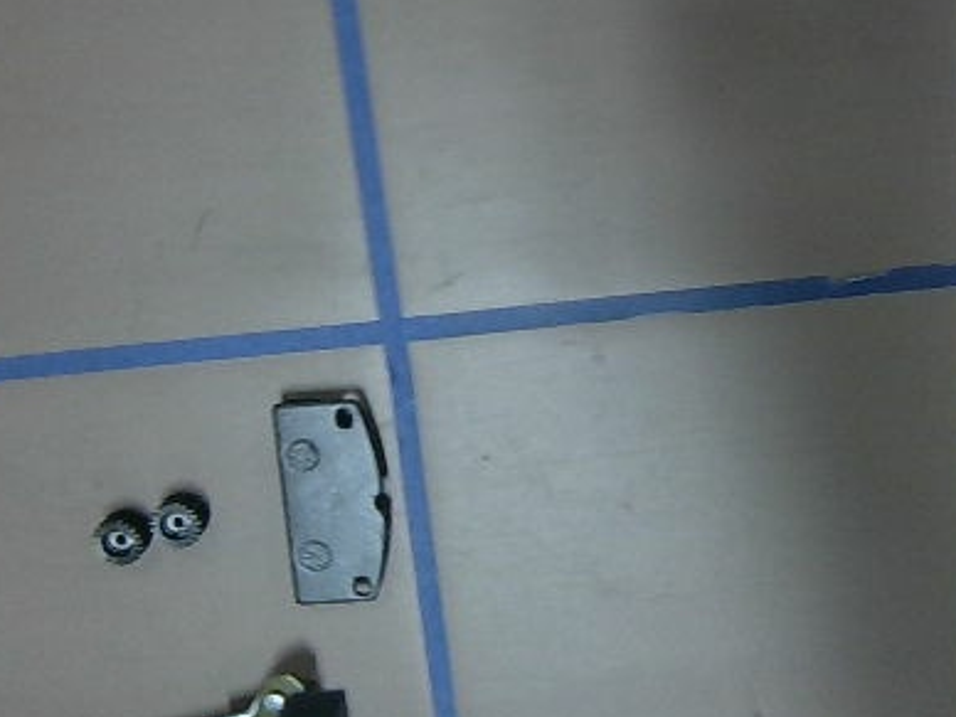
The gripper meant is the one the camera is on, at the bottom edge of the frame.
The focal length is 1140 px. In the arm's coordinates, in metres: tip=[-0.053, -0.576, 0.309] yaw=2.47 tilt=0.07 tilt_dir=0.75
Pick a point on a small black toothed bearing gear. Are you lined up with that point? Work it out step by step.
Small black toothed bearing gear: at (121, 535)
Spot straight below the gripper: (645, 300)
Offset right in the image ≈ -0.227 m
Offset up in the image ≈ -0.097 m
Image right, in the arm's axes = (cos(yaw), sin(yaw)) = (cos(2.47), sin(2.47)) = (-0.783, 0.622)
Image up, in the arm's axes = (-sin(yaw), cos(yaw)) = (-0.622, -0.783)
Move = offset right × image right + offset up × image up = -0.227 × (-0.783, 0.622) + (-0.097) × (-0.622, -0.783) = (0.238, -0.065) m
New position = tip + move = (-0.053, -0.576) + (0.238, -0.065) = (0.185, -0.641) m
Distance to move = √(0.238² + (-0.065)²) = 0.247 m
Lined up (within 0.02 m)? 0.247 ≥ 0.02, so no
